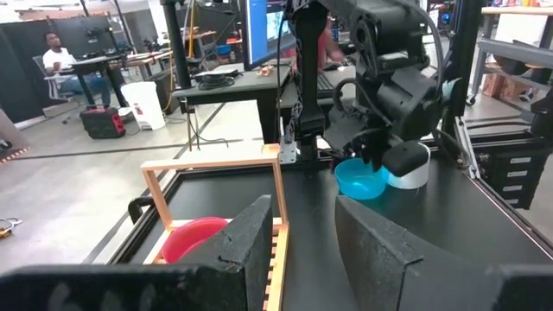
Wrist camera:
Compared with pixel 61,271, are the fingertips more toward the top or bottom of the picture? top
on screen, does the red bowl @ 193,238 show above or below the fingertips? below
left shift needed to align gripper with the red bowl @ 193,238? yes
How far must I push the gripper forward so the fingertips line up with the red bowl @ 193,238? 31.3 cm
